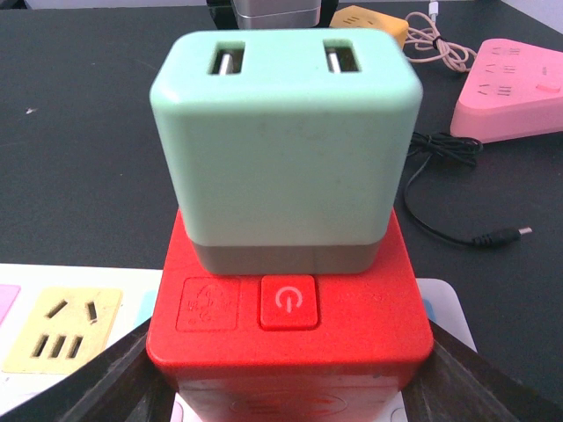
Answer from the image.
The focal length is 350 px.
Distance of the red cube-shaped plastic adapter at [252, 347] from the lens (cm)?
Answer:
About 6.8 centimeters.
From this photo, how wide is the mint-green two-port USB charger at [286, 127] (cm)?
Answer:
3.9 centimeters, roughly.
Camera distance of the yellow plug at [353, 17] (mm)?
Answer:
Depth: 268 millimeters.
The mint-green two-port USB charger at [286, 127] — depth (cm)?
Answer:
Roughly 5.1 centimeters from the viewpoint.
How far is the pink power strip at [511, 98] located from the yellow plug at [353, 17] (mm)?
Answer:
The distance is about 133 millimeters.
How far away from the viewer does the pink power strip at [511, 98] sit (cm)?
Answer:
24.6 centimeters from the camera.
